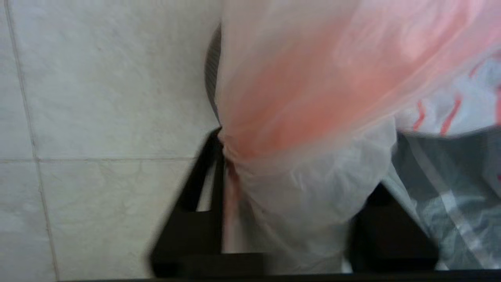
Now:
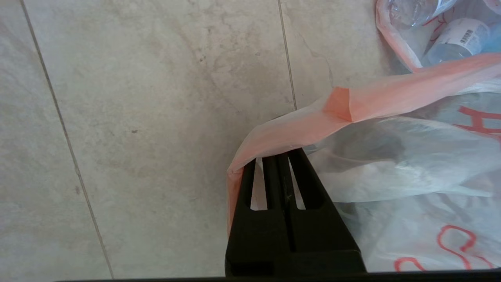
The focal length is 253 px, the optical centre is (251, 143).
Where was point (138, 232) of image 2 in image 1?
[72, 65]
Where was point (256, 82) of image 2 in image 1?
out of view
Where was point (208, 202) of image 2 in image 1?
[168, 63]
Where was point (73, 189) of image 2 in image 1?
out of view
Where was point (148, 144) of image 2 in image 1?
out of view
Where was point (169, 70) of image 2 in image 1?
out of view
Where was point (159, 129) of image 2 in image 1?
out of view
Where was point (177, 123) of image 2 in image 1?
out of view
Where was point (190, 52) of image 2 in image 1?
out of view
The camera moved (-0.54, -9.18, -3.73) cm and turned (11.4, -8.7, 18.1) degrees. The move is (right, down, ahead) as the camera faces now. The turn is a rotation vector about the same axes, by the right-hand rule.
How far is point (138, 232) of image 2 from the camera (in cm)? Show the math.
Same point in image 1: (72, 65)
Lens distortion: small
Corrected for the turn = (72, 65) rotated by (-11.4, 8.7, -18.1) degrees = (121, 168)
Disparity in y = 168 - 232 = -64 px
Pixels from centre = 168 - 143 = 25 px
Depth = (focal length * move down - pixels from centre * move ahead) / disparity = (253 * (-9.18) - 25 * (-3.73)) / (-64) = (-2322.54 - (-93.25)) / (-64) = -2229.29 / (-64) = 34.8 cm
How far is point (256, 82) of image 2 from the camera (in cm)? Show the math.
Same point in image 1: out of view, so can't triangulate
Depth ~ 36.1 cm
